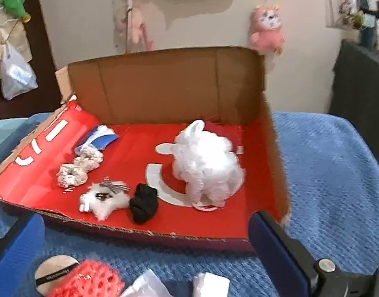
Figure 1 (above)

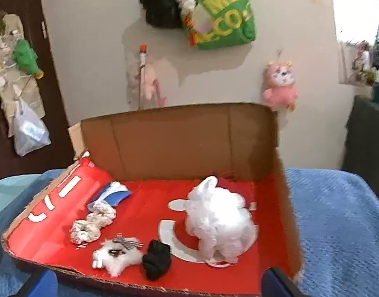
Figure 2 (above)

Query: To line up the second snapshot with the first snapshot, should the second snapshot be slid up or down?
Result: Up
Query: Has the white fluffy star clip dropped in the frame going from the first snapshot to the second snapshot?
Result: Yes
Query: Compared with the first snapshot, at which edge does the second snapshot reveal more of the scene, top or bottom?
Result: Top
